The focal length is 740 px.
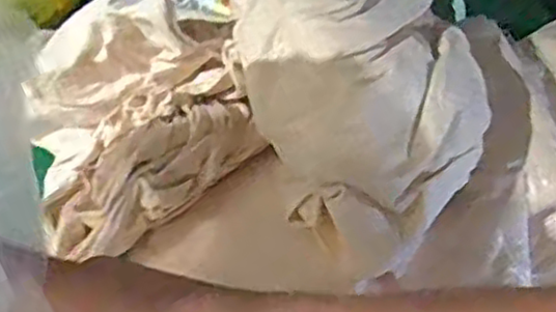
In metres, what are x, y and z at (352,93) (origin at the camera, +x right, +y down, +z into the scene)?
(0.049, -0.041, 0.485)

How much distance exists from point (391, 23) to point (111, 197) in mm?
239

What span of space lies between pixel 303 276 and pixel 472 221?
13.7 centimetres

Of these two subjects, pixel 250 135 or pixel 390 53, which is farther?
pixel 250 135

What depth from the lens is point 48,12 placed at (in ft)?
2.53

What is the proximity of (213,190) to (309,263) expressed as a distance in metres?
0.12

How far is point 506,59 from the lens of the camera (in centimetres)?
60.6

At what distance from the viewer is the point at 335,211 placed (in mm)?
489

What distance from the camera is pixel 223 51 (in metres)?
0.58

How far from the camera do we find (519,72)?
0.60 metres

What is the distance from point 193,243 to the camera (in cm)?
57.0

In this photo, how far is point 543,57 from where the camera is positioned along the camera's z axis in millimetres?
657

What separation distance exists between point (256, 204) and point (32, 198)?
232 millimetres

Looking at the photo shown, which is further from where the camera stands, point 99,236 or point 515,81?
point 515,81

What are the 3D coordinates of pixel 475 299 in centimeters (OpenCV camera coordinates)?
(9.6, 7.0, 35.4)

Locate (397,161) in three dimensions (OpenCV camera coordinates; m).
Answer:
(0.078, 0.003, 0.478)

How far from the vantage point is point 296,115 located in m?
0.51

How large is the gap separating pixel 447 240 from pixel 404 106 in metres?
0.11

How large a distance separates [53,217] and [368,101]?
25.6 cm

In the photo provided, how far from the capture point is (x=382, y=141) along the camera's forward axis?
1.576 ft
